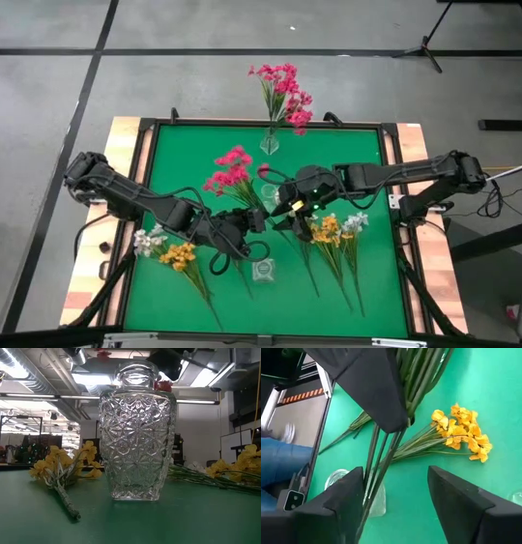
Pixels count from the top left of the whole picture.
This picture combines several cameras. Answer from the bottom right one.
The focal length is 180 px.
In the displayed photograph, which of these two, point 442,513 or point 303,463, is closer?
point 442,513

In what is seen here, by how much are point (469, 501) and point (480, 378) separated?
389 millimetres

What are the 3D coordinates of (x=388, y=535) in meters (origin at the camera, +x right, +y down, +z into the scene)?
(-0.006, 0.151, 0.298)

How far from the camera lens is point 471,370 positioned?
40.2 centimetres

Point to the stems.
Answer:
[376,466]

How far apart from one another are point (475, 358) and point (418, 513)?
361mm

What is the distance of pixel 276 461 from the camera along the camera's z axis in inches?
28.25

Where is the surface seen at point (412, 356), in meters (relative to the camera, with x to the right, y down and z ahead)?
(0.009, -0.039, 0.078)

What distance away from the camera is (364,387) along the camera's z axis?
0.234 feet

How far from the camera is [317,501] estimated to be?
0.06 metres

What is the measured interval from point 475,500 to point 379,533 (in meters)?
0.28

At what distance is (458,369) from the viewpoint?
0.41 m

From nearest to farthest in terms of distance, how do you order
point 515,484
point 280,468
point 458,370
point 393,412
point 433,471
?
point 393,412 → point 433,471 → point 515,484 → point 458,370 → point 280,468

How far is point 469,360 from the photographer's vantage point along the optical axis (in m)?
0.42

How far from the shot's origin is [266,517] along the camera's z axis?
3.3 centimetres

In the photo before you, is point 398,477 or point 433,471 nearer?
point 433,471

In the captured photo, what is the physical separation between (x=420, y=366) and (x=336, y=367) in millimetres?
37

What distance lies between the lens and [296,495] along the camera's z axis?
0.36m
